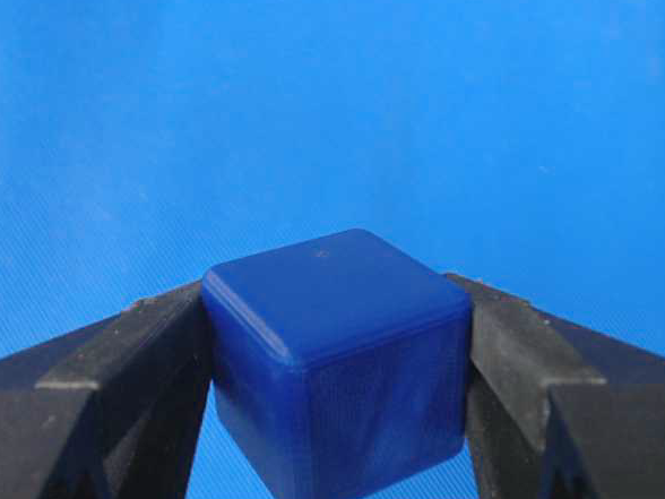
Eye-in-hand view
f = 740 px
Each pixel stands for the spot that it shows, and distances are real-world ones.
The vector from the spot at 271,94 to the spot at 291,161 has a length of twenty-five millimetres.
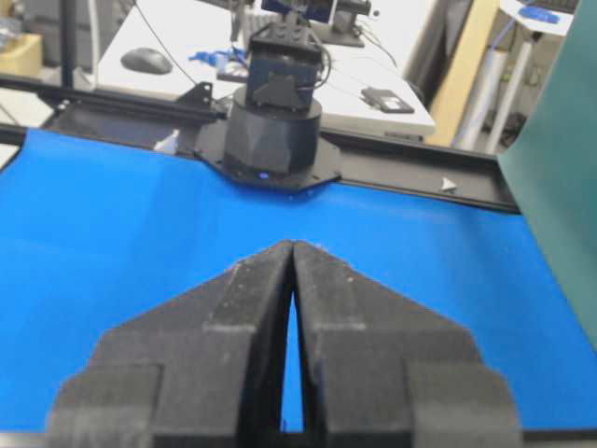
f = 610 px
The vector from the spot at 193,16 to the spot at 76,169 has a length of eight hundred seven millimetres.
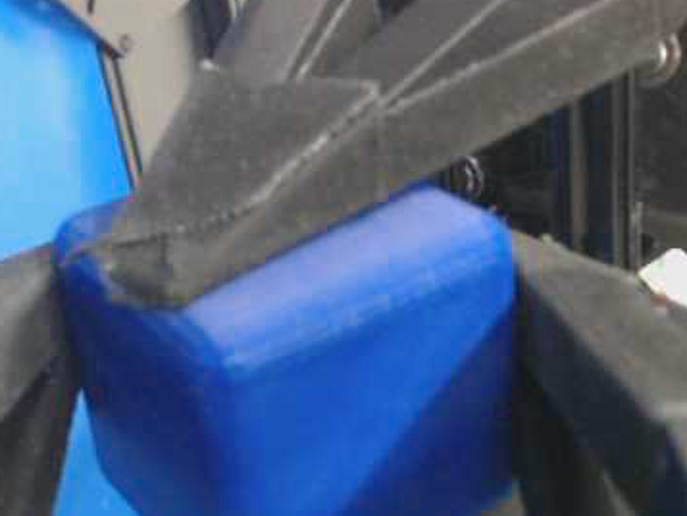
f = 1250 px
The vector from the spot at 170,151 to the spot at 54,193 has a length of four hundred fifty-three millimetres.
